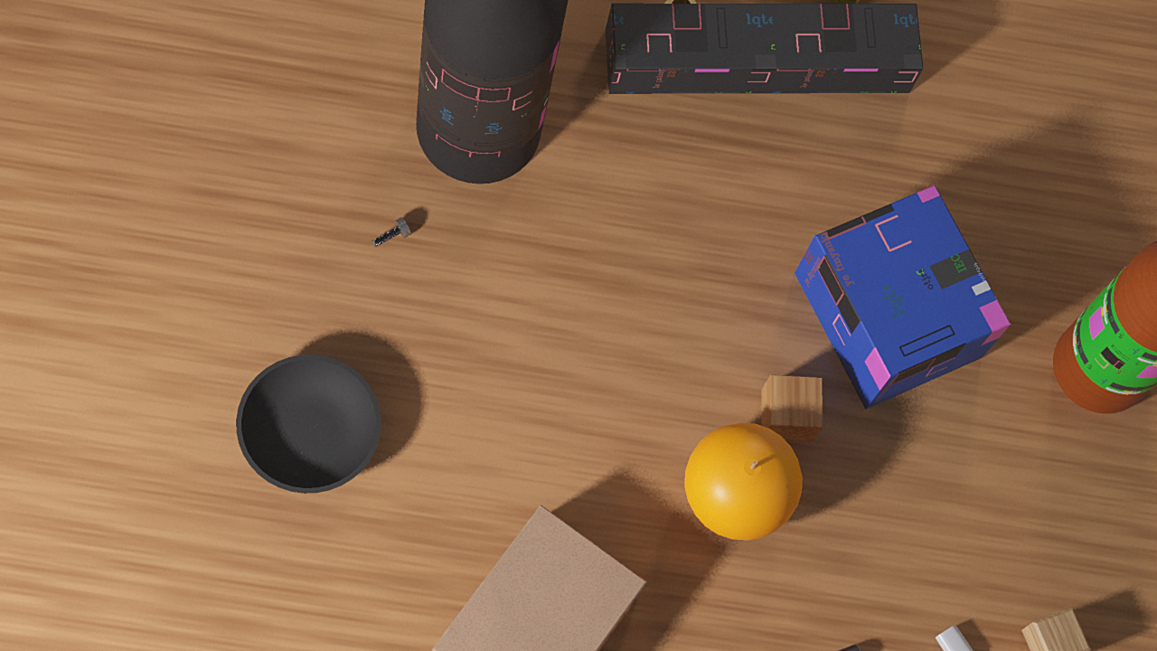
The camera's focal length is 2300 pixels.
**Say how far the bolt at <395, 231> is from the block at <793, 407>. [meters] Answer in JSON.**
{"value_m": 0.26}

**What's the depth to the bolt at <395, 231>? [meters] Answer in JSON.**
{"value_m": 1.36}

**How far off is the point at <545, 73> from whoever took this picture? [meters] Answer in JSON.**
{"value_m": 1.26}

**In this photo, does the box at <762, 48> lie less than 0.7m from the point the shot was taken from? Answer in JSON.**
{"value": false}

